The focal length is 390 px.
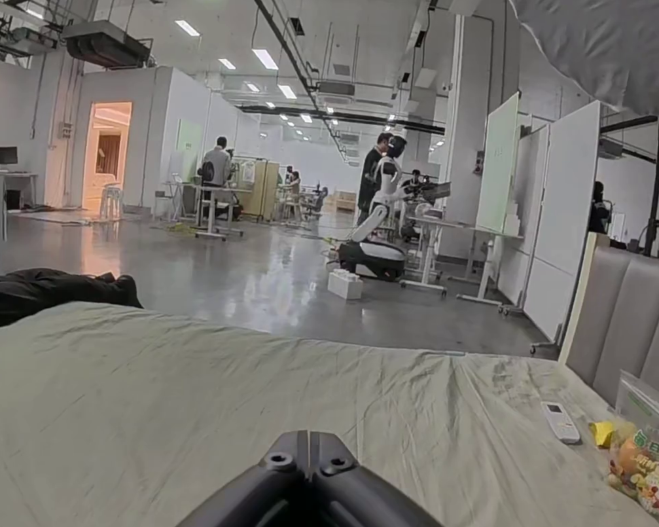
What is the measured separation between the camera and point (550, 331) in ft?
8.332

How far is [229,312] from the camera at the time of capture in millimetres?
2605

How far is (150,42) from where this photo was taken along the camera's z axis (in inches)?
250.53

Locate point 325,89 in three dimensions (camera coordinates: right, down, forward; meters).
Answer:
(-0.066, -3.470, 7.230)

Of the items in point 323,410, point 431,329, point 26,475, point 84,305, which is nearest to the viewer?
point 26,475

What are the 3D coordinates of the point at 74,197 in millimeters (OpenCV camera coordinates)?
(-5018, -1325, 6464)

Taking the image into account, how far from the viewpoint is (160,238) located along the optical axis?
5.027 metres

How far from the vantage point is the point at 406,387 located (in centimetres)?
78.5

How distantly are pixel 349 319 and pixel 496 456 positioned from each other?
2.207 m

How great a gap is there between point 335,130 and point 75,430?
23.717ft

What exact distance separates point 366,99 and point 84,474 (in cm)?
792.5

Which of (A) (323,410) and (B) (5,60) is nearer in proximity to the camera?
(A) (323,410)

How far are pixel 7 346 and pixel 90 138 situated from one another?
7.464 m

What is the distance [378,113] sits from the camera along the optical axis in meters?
7.373

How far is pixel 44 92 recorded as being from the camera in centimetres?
557.6

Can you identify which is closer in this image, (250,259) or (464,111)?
(250,259)

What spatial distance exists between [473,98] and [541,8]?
5.118m

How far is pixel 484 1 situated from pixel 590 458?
22.574 ft

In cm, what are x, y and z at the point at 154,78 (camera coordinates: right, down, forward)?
(-330.1, -356.2, 633.6)

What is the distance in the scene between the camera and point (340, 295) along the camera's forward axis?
3315 mm

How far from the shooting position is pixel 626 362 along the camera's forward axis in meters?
0.688

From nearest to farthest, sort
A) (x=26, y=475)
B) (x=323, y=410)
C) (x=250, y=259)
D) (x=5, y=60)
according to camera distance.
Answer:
(x=26, y=475), (x=323, y=410), (x=250, y=259), (x=5, y=60)

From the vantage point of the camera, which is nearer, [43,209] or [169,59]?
[43,209]
